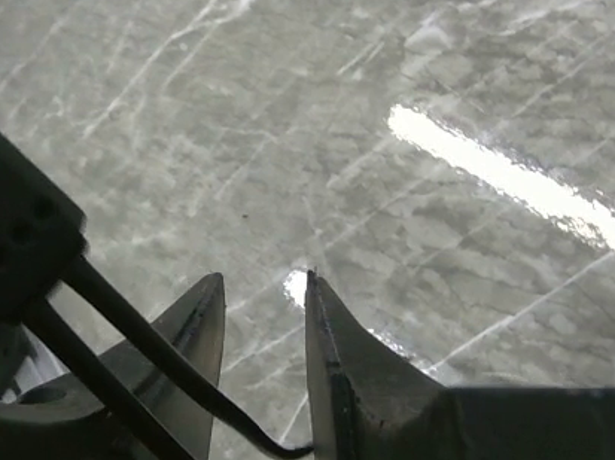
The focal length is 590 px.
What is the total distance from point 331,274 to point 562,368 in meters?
0.113

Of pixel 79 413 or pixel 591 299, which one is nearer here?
pixel 79 413

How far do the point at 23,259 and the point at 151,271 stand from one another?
311mm

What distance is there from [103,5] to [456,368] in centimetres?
39.9

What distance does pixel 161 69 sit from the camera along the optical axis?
408mm

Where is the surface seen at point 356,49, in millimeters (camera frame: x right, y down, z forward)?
(26, -98, 317)

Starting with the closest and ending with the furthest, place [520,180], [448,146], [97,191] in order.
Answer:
[520,180] → [448,146] → [97,191]

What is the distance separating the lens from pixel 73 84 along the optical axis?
0.468m

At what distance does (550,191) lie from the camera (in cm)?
24.7

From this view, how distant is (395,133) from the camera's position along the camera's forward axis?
0.293 meters

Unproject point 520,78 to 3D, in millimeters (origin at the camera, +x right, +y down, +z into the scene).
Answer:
(95, -68, 265)

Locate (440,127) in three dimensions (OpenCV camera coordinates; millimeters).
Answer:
(63, -49, 281)

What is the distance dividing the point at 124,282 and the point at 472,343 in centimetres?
23.1

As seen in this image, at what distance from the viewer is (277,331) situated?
1.006 ft

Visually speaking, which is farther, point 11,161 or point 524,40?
point 524,40

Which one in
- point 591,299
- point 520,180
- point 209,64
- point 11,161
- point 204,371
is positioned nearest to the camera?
point 11,161

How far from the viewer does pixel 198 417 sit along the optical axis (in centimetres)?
10.9

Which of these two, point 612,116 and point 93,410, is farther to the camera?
point 612,116

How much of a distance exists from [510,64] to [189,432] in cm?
23.0

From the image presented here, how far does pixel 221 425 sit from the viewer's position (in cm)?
31.4

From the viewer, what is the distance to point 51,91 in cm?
48.6

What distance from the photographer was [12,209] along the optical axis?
6.4cm

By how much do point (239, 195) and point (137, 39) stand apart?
17.6cm
